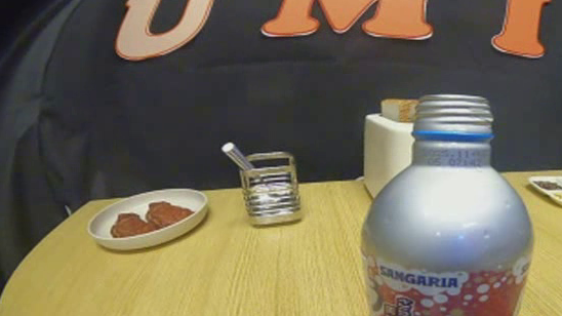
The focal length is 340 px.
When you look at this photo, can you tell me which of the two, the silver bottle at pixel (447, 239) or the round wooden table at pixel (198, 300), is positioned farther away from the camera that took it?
The round wooden table.

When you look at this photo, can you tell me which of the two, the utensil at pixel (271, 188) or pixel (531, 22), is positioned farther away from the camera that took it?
Pixel (531, 22).

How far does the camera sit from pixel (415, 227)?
Approximately 8.6 cm.

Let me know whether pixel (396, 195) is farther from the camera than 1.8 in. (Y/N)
Y.

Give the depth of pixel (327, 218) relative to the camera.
Approximately 39.5 cm.

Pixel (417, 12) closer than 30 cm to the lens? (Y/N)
N.

